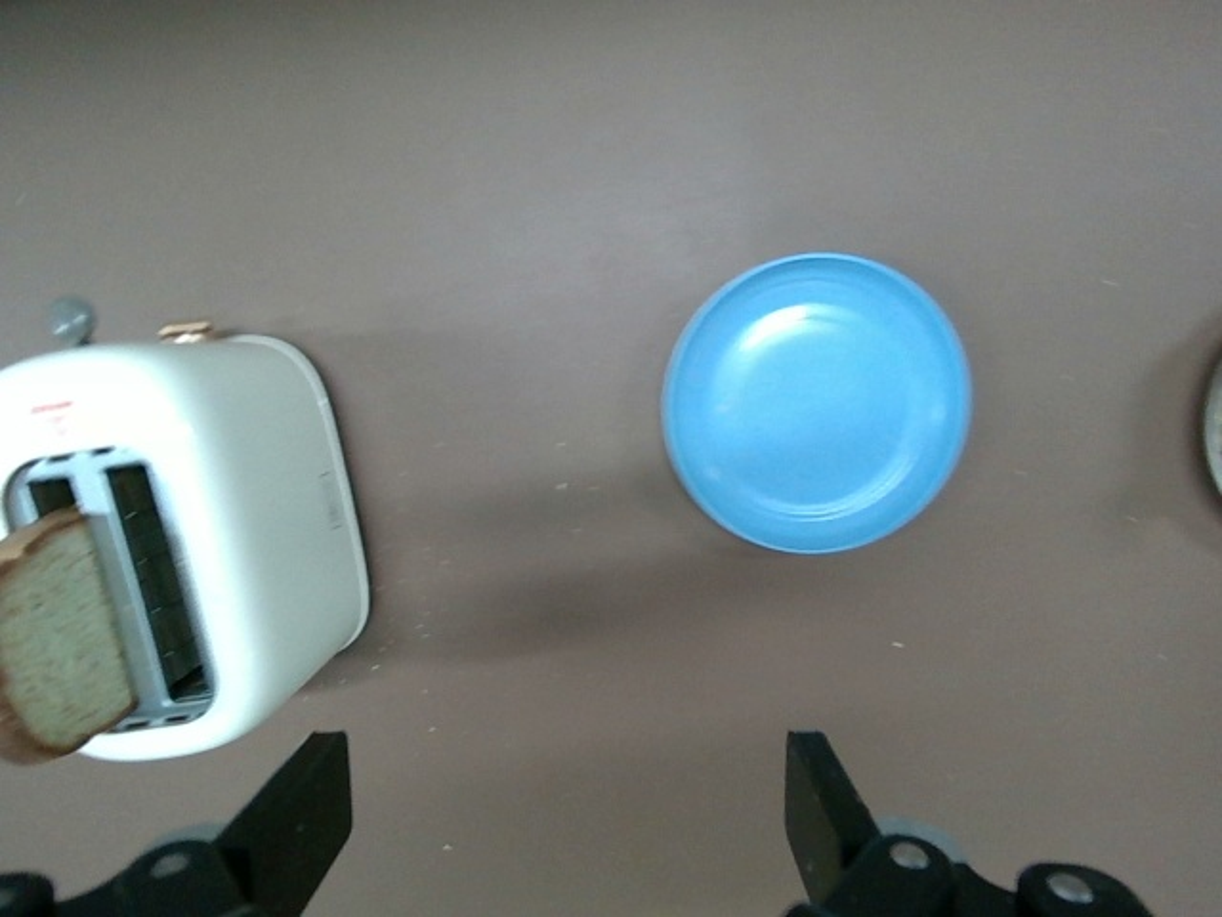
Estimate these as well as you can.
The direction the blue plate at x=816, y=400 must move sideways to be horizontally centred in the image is left.
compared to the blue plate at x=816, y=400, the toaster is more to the left in this shot.
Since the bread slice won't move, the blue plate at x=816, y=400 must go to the left in the image to meet it.
